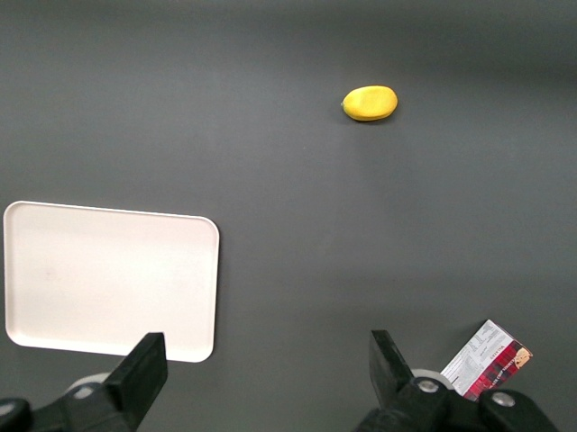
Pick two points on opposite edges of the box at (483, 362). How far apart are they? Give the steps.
Actual size ≈ 9.0 cm
Opposite edges: (464, 345), (504, 381)
Size in pixels = sqrt((504 - 464)^2 + (381 - 345)^2) = 54 px
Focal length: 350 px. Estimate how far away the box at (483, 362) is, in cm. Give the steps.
Depth = focal length * actual size / size in pixels = 350 * 9.0 / 54 = 58.3 cm
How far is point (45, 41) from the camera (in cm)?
56.5
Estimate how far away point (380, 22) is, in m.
0.551
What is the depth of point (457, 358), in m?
0.603
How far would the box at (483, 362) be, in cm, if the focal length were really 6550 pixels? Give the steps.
Depth = focal length * actual size / size in pixels = 6550 * 9.0 / 54 = 1091.7 cm
